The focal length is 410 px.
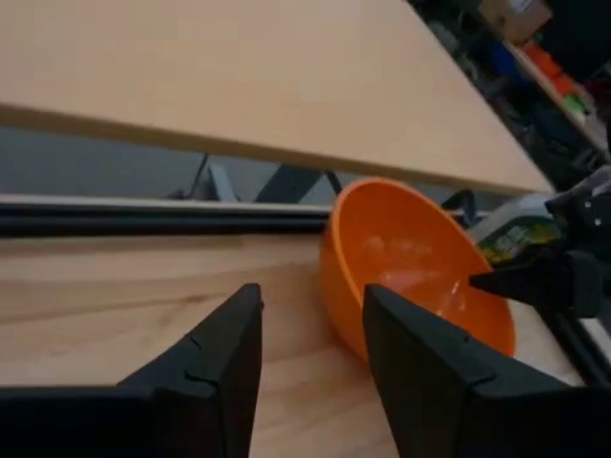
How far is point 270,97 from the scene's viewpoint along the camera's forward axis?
525 mm

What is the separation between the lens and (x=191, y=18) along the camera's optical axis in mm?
530

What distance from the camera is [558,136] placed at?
299.7cm

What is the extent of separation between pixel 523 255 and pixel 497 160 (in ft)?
1.327

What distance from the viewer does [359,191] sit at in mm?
416

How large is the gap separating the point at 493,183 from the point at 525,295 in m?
0.399

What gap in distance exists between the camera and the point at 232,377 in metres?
0.069

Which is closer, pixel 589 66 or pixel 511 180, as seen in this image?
pixel 511 180

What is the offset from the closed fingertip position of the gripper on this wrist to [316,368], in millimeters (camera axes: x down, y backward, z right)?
(107, -267, 6)

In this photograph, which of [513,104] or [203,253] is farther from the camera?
[513,104]

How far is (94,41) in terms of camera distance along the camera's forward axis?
406 millimetres

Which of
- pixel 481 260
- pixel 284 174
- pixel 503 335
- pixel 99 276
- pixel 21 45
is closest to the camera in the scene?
pixel 99 276

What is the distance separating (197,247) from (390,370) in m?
0.317

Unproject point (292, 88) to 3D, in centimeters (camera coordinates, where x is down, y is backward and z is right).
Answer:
(-19.2, -56.6, -1.9)

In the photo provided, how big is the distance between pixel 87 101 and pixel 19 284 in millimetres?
173

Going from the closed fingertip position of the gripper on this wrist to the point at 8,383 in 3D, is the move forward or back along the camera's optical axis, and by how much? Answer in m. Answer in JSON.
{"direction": "forward", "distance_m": 0.133}

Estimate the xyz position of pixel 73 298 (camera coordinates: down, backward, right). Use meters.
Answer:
(0.051, -0.293, -0.172)

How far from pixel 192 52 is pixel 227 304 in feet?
1.552

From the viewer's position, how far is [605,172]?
511 mm

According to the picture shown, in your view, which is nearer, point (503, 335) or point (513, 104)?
point (503, 335)

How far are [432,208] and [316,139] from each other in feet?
0.548

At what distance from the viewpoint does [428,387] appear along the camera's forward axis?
2.76 inches

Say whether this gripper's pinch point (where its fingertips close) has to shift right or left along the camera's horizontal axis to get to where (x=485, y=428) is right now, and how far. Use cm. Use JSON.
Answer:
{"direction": "right", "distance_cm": 2.0}

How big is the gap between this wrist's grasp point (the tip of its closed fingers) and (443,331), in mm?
39

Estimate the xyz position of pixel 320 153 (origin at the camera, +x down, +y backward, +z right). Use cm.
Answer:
(-9.4, -51.4, 1.7)

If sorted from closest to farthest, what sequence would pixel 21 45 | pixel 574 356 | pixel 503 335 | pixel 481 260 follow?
1. pixel 21 45
2. pixel 503 335
3. pixel 481 260
4. pixel 574 356

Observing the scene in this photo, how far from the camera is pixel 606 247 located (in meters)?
0.400
